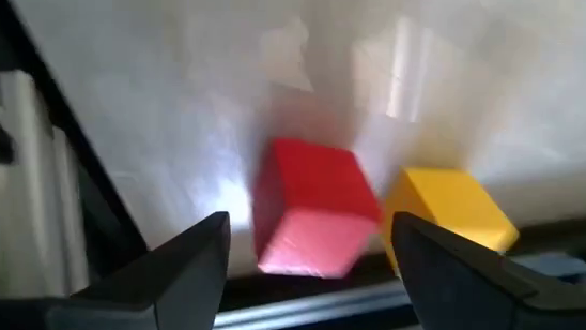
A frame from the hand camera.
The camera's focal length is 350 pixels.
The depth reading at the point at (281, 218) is 9.9 cm.
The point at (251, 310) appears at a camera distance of 16.1 cm.
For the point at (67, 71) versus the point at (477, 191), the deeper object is the point at (477, 191).
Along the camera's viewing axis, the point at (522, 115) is 12.5 cm out.
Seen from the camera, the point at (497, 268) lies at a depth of 6.8 cm.
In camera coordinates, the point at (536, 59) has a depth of 11.1 cm.
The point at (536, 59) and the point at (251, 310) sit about 14.8 cm from each other.
